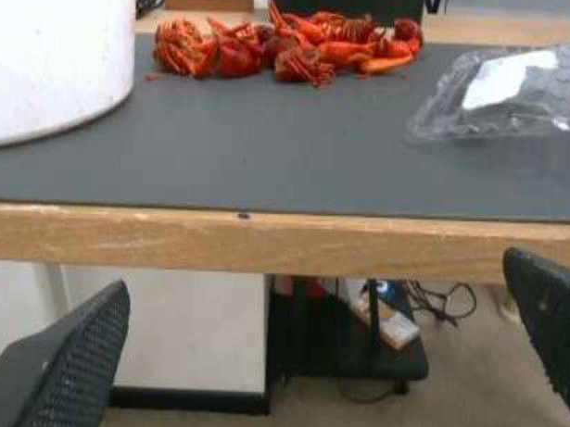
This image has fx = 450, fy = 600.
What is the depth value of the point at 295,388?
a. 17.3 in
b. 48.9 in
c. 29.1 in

b. 48.9 in

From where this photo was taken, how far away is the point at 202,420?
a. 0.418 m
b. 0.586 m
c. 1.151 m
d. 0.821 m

c. 1.151 m

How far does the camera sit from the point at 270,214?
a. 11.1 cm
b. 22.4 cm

b. 22.4 cm

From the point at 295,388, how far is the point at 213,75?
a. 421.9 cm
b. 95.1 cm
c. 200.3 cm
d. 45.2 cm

b. 95.1 cm

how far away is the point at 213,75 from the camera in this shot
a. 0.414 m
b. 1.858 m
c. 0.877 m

a. 0.414 m

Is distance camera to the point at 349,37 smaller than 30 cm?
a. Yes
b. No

b. No

